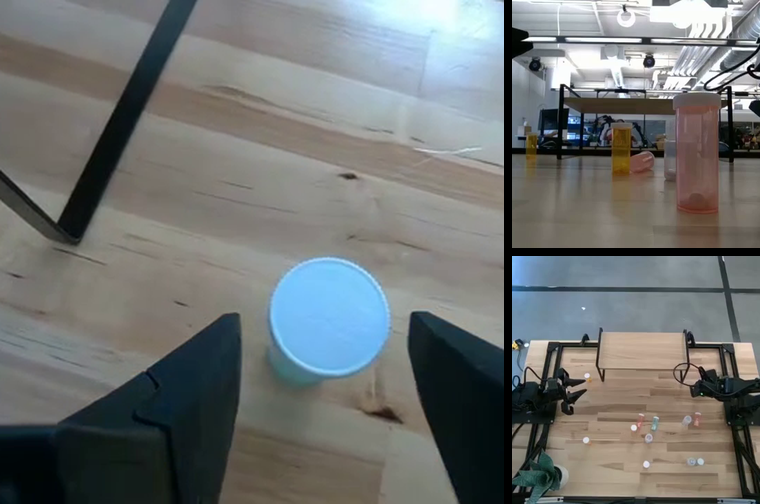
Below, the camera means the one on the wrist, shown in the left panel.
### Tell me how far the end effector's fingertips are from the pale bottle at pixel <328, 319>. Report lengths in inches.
0.5 in

